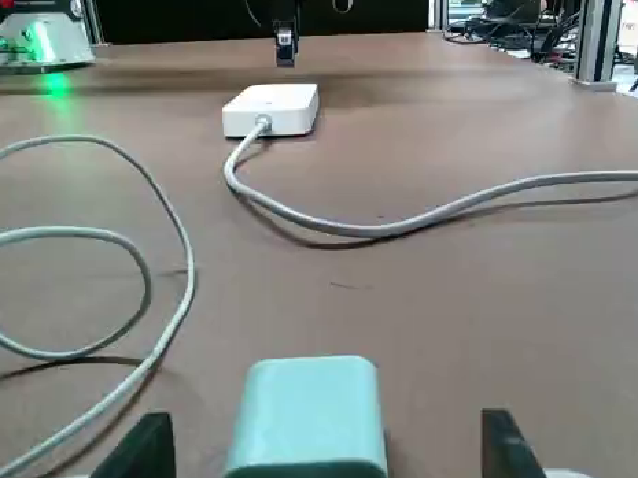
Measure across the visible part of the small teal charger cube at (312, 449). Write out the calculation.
Real size ≈ 4.0 cm
Edge pixels: (228, 454), (385, 446)
Apparent size = √((385 - 228)² + (454 - 446)²) = 157 px
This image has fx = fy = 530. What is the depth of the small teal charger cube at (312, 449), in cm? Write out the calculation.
Distance from the camera = focal length · real size / apparent size = 530 · 4.0 / 157 = 13.5 cm
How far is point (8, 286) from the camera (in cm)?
26.7
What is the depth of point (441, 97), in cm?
70.1
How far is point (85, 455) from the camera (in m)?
0.167
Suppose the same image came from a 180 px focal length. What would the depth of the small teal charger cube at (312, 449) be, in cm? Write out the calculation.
Distance from the camera = focal length · real size / apparent size = 180 · 4.0 / 157 = 4.6 cm
